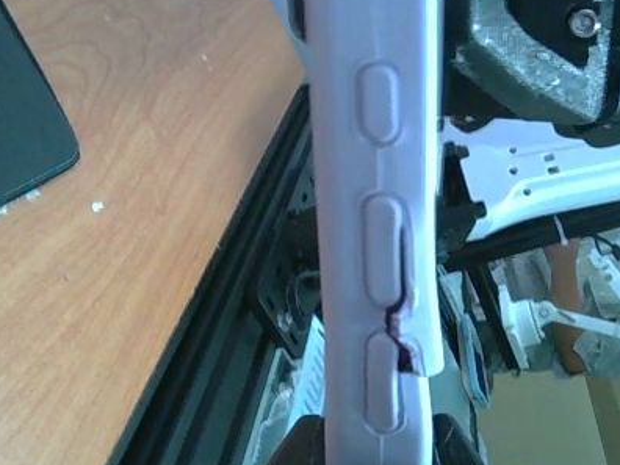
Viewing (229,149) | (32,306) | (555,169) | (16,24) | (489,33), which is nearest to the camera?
(489,33)

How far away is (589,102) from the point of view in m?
0.141

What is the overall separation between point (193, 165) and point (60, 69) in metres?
0.113

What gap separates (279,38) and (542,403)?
3434mm

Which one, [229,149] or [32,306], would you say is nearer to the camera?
[32,306]

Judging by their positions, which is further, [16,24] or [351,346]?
[16,24]

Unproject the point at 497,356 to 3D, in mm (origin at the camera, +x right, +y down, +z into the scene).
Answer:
(458, 303, 1468)

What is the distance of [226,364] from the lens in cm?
38.2

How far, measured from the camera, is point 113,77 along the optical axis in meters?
0.368

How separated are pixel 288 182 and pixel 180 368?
0.241 metres

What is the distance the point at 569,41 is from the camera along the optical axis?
13.8 centimetres

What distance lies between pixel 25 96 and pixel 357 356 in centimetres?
26.6

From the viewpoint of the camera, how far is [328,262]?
6.2cm

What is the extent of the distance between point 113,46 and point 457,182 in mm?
244

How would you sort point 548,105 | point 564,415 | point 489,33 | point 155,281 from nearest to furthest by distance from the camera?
point 489,33 → point 548,105 → point 155,281 → point 564,415

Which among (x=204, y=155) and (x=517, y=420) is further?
(x=517, y=420)

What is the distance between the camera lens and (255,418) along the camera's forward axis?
1.278 ft

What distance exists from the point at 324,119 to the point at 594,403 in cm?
399.4

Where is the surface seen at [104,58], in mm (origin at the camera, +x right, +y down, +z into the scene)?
(-119, -101, 365)

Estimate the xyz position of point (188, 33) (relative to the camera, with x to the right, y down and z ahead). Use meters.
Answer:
(-0.091, -0.151, 0.473)

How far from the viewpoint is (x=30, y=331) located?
0.860ft

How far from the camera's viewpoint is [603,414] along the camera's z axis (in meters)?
3.486

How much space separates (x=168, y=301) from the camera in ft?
1.155
